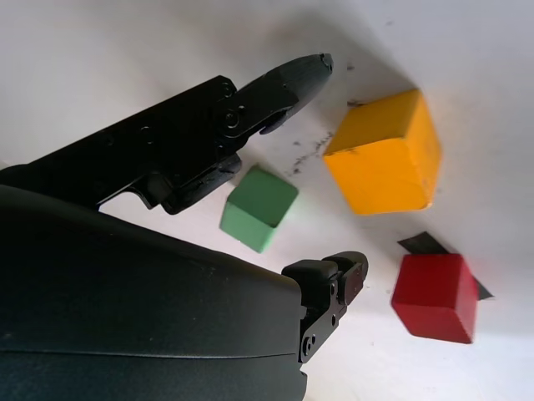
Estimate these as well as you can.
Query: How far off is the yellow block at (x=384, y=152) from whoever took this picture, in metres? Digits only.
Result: 0.162
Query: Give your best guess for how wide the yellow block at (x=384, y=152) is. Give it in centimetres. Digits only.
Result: 6.8
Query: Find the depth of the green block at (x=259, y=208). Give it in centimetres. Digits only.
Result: 26.1
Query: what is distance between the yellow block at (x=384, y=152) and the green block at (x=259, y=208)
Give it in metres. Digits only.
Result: 0.122
